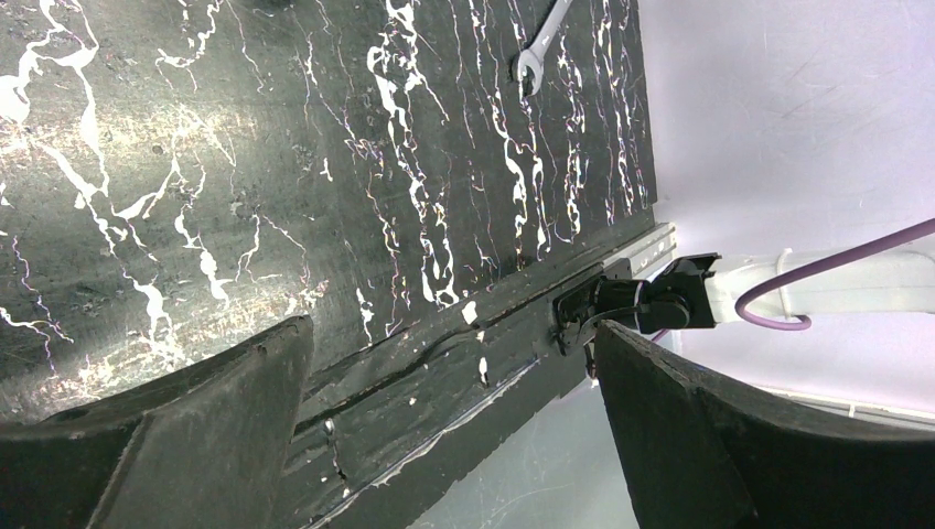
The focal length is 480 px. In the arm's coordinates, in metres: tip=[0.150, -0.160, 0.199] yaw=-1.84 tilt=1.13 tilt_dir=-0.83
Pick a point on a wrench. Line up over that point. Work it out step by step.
Wrench: at (534, 54)
Where the gripper would land: (211, 299)
Error right in the picture: about 0.317 m
Error up in the picture: about 0.245 m
Picture right, in the arm's axes = (cos(yaw), sin(yaw)) = (cos(-1.84), sin(-1.84)) = (-0.266, -0.964)
Picture up, in the arm's axes = (-sin(yaw), cos(yaw)) = (0.964, -0.266)
Move = error right * picture right + error up * picture up = 0.317 * (-0.266, -0.964) + 0.245 * (0.964, -0.266) = (0.152, -0.371) m
Goal = tip + move = (0.150, -0.160) + (0.152, -0.371) = (0.302, -0.531) m
Length of the move = sqrt(0.152^2 + (-0.371)^2) = 0.401 m
Lined up already (within 0.02 m)? 0.401 >= 0.02, so no
